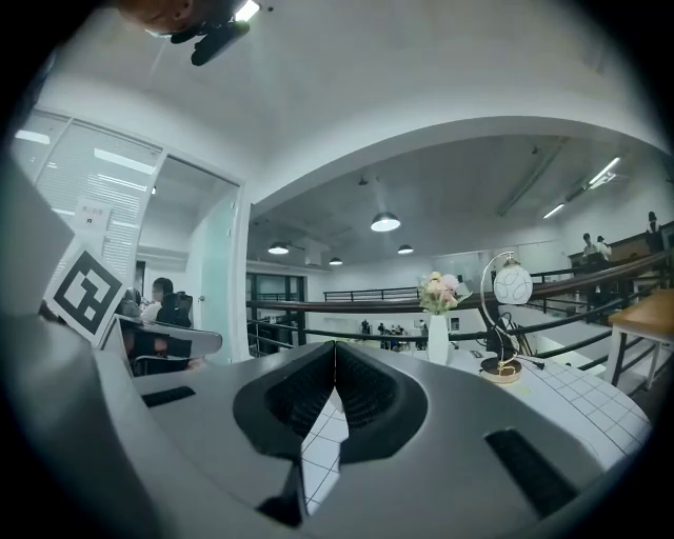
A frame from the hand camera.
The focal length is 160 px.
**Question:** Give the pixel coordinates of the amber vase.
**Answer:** Amber vase not found

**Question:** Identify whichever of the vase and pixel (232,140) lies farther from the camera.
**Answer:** Pixel (232,140)

